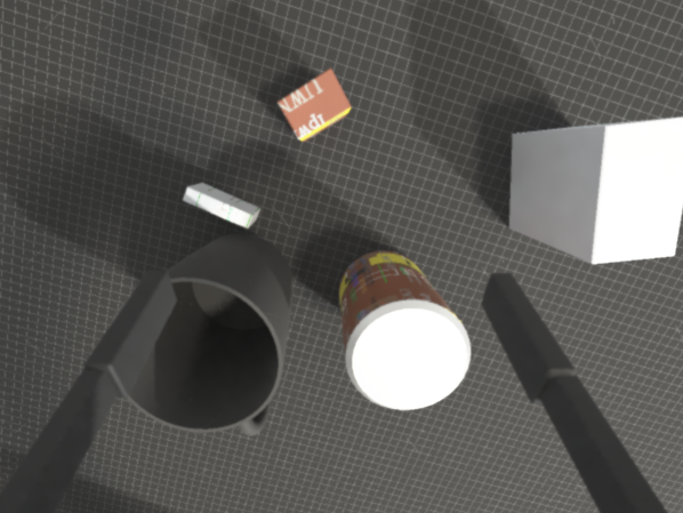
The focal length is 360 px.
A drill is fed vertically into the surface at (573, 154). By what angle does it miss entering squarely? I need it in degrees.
90
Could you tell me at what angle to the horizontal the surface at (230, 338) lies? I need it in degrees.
87
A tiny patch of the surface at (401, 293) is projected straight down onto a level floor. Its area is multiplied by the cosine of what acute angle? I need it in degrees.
90
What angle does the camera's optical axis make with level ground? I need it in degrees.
73
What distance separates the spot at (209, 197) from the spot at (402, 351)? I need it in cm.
17
